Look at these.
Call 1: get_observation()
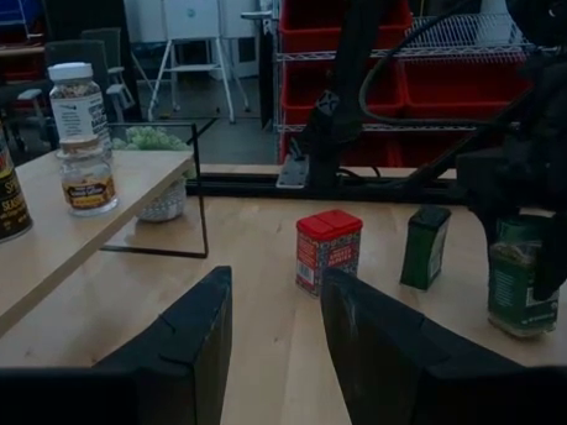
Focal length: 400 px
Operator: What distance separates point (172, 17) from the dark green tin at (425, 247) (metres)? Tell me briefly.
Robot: Close to 5.105 meters.
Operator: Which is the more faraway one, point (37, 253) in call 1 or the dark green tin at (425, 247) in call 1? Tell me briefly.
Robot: It's the dark green tin at (425, 247) in call 1.
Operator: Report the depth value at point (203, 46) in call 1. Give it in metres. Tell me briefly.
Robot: About 5.011 meters.
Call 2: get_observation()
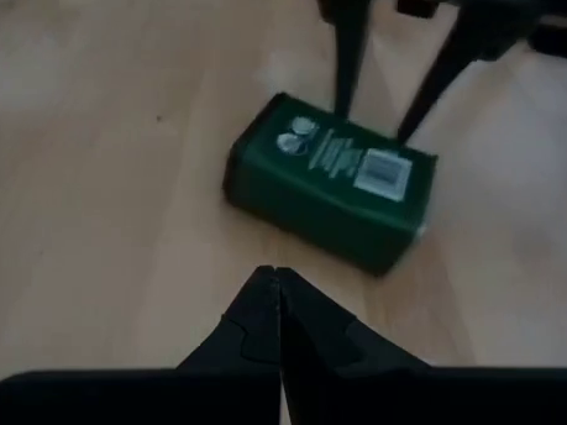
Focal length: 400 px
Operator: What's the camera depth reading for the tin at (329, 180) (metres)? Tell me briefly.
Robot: It's 0.166 meters away.
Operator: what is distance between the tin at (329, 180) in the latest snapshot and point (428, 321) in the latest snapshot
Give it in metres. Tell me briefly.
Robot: Approximately 0.070 meters.
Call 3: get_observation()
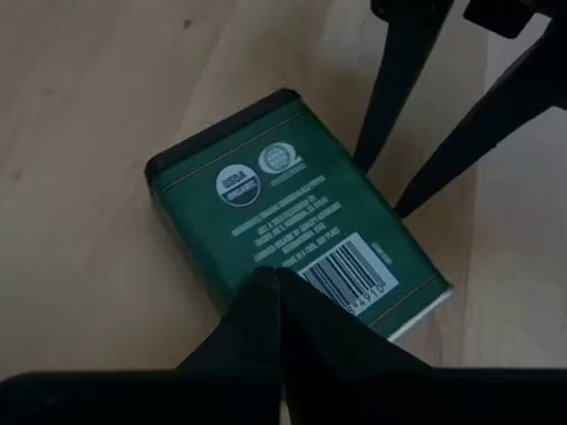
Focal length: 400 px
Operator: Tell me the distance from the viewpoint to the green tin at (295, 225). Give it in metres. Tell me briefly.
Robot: Looks like 0.109 meters.
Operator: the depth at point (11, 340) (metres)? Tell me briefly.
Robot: 0.106 meters from the camera.
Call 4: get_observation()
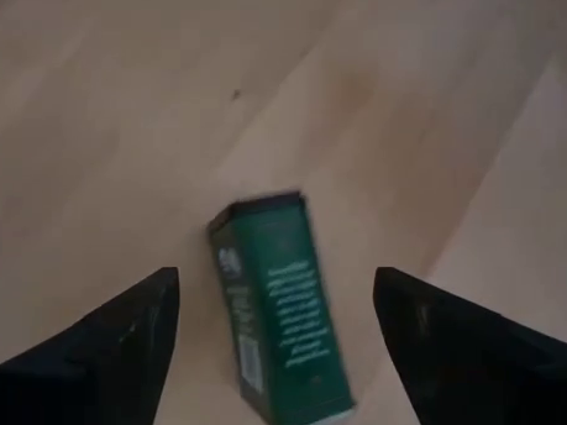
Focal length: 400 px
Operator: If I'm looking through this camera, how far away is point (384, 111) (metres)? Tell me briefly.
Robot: Point (384, 111) sits about 0.241 meters away.
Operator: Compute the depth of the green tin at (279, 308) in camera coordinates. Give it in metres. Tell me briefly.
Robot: Around 0.139 meters.
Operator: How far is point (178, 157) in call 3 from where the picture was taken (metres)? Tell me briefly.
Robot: Around 0.109 meters.
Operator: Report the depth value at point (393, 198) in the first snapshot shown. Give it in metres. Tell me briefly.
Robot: Its depth is about 0.691 meters.
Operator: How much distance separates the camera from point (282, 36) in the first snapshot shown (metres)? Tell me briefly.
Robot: Roughly 1.774 meters.
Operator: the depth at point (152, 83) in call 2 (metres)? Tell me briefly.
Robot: Estimated at 0.230 meters.
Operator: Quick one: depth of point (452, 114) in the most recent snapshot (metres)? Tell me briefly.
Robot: Roughly 0.256 meters from the viewpoint.
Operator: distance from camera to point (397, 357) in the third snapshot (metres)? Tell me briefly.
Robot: I'd estimate 0.062 meters.
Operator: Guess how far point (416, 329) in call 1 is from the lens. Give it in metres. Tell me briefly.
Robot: The camera is 0.072 meters from point (416, 329) in call 1.
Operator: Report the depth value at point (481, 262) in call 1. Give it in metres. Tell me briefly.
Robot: I'd estimate 0.526 meters.
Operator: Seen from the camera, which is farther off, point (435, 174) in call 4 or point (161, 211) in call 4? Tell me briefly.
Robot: Point (435, 174) in call 4, by depth.
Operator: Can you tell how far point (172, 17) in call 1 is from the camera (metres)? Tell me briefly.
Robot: About 4.704 meters from the camera.
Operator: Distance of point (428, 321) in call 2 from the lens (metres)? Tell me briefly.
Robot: About 0.169 meters from the camera.
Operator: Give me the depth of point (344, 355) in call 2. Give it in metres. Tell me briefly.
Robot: 0.062 meters.
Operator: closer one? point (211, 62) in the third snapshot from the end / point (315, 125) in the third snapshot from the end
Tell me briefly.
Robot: Point (315, 125) in the third snapshot from the end.
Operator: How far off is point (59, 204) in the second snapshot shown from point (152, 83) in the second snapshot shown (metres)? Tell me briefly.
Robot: approx 0.103 meters
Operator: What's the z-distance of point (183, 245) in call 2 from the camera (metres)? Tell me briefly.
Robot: Point (183, 245) in call 2 sits about 0.162 meters away.
